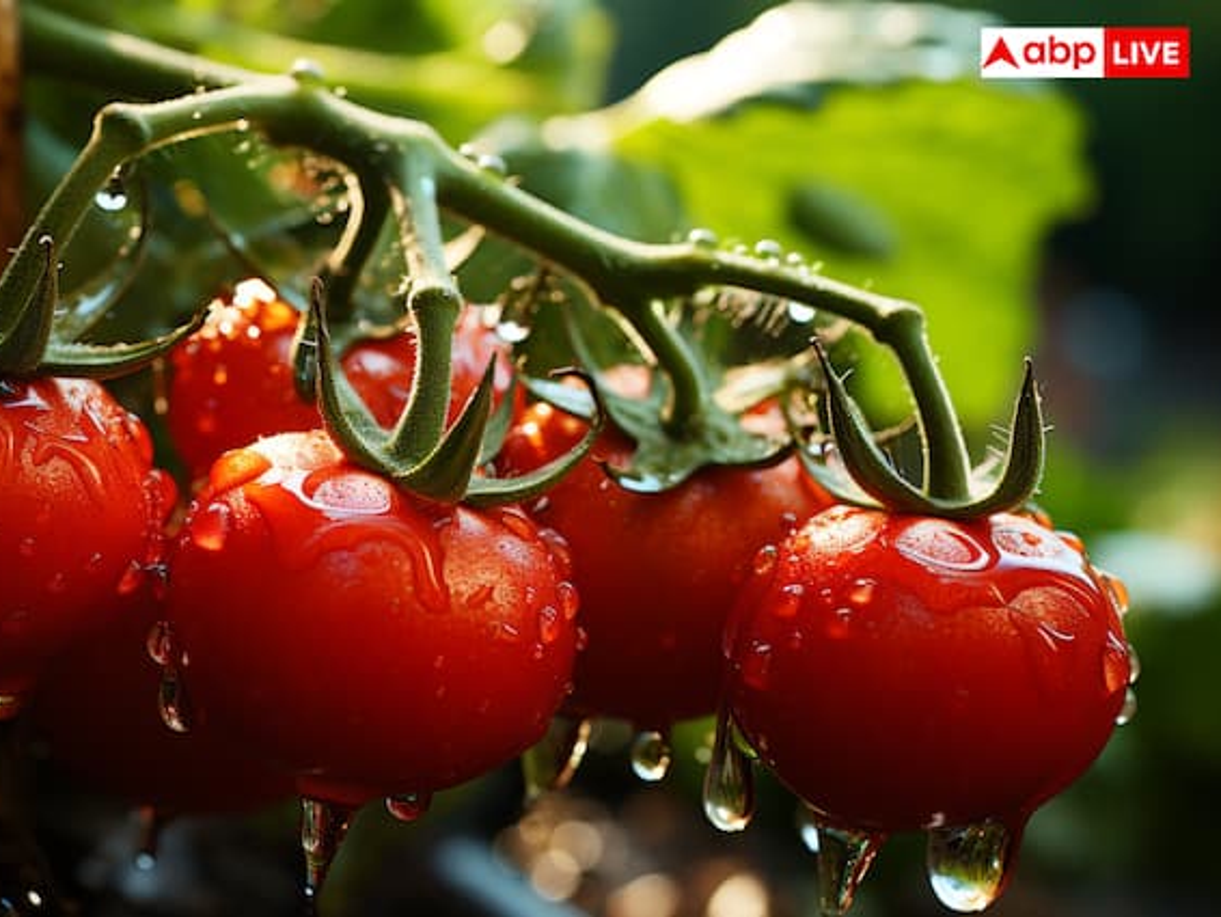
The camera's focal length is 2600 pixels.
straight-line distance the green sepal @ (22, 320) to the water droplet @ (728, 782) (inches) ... 3
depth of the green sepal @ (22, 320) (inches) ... 9
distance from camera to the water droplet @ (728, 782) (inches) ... 10
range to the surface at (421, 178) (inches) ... 10
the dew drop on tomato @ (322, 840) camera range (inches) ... 9
